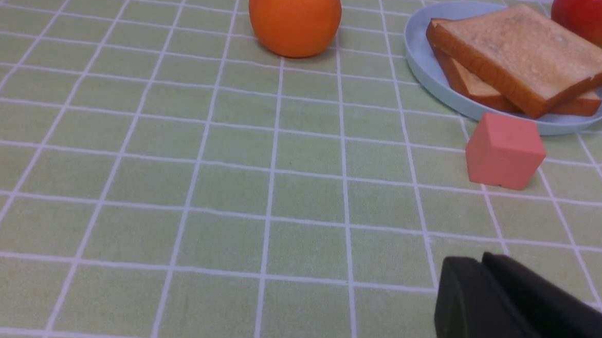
Q1. Give me the range from the camera to the surface at (325, 230).
A) 27.3 centimeters B) 15.0 centimeters C) 49.7 centimeters
A1. A

Q2. From where this photo was taken, how far away is the surface at (295, 36)?
A) 36.7 centimeters B) 54.2 centimeters
A2. A

Q3. distance from camera to the surface at (305, 208)?
A) 28.3 centimeters B) 205.6 centimeters C) 54.7 centimeters D) 106.1 centimeters
A3. A

Q4. The surface at (171, 129) is how far from the camera?
A) 16.9 centimeters B) 4.9 centimeters C) 31.4 centimeters D) 9.1 centimeters
A4. C

Q5. How do the surface at (115, 111) and the surface at (151, 323) compare, which is closer to the camera?
A) the surface at (115, 111) B) the surface at (151, 323)
A5. B

Q6. Estimate the camera's range to the surface at (280, 88).
A) 36.2 centimeters B) 67.4 centimeters
A6. A

